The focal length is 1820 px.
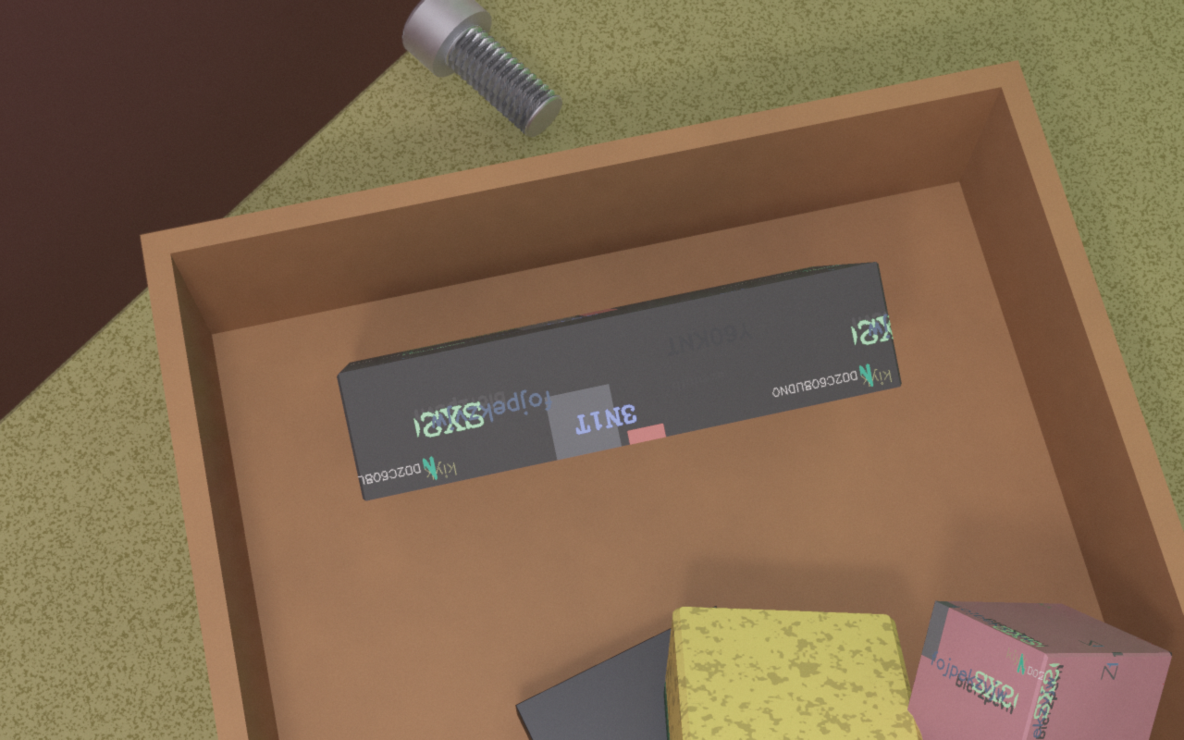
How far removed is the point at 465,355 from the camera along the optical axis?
1.808ft

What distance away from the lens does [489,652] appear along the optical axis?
24.35 inches

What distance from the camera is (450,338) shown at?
65.8cm

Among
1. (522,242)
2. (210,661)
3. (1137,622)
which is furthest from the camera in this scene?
(522,242)

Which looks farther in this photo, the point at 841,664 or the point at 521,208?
the point at 521,208

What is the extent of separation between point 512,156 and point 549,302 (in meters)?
0.06

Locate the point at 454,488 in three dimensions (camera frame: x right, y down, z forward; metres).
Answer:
(-0.048, 0.042, 0.639)

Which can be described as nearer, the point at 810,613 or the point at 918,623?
the point at 810,613

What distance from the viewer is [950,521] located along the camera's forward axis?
25.04 inches

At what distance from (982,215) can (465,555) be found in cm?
22.5

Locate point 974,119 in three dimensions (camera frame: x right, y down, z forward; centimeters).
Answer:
(13.4, -8.7, 63.4)

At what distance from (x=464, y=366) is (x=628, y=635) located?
0.13 m

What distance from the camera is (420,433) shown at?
551 millimetres

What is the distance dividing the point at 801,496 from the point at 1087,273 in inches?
4.93

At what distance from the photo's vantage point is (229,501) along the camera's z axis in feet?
2.00

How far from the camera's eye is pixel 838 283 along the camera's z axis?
0.56 metres

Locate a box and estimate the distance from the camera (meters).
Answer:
(617,376), 0.556 meters

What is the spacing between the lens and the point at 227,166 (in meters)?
1.30
